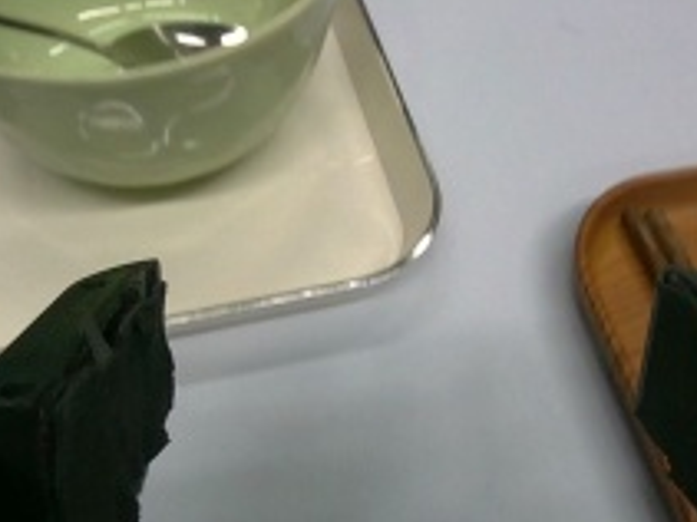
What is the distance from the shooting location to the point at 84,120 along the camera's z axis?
167mm

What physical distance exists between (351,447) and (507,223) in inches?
3.37

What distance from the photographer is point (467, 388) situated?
18.6 cm

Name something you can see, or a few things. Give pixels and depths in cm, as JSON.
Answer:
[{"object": "bowl", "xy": [120, 24], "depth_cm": 24.5}]

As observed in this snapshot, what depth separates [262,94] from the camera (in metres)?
0.184

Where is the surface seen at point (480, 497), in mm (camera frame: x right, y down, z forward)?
(32, 57, 170)

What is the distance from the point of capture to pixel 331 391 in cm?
18.4

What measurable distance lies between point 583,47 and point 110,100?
0.584 feet

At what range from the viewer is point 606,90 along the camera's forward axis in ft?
0.826

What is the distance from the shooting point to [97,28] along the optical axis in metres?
0.242

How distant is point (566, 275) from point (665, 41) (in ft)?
0.385

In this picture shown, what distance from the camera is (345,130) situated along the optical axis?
0.776ft

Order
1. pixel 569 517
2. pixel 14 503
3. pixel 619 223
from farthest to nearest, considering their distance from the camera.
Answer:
1. pixel 619 223
2. pixel 569 517
3. pixel 14 503

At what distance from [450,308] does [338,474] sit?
57 mm

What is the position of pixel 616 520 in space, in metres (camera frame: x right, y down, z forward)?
(0.063, 0.061, 0.167)

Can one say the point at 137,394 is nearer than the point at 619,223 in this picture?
Yes

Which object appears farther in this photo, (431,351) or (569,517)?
(431,351)

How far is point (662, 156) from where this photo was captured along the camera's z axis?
0.768 feet
